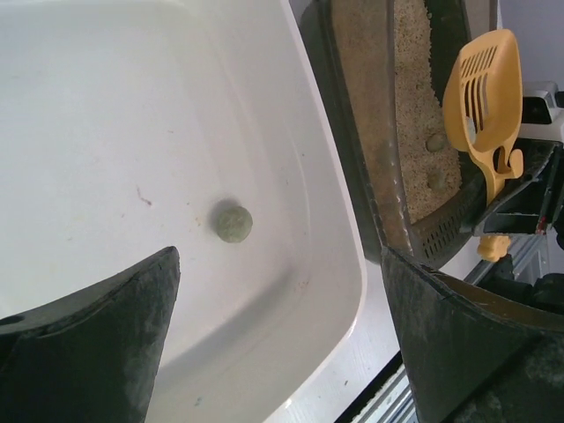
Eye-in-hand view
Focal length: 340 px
farther target (the spot at pixel column 510, row 82, the spot at pixel column 51, row 286): the spot at pixel column 510, row 82
distance from the spot at pixel column 136, row 234 to the spot at pixel column 510, row 82: 379 mm
the spot at pixel column 90, row 360 vs the spot at pixel column 86, row 201 nearer: the spot at pixel column 90, row 360
distance from the spot at pixel column 86, row 201 to the spot at pixel column 90, row 360: 201 mm
camera-nearest of the spot at pixel column 357, row 172 and the spot at pixel column 136, row 234: the spot at pixel column 136, row 234
the spot at pixel column 66, row 271 range from camera: 245 mm
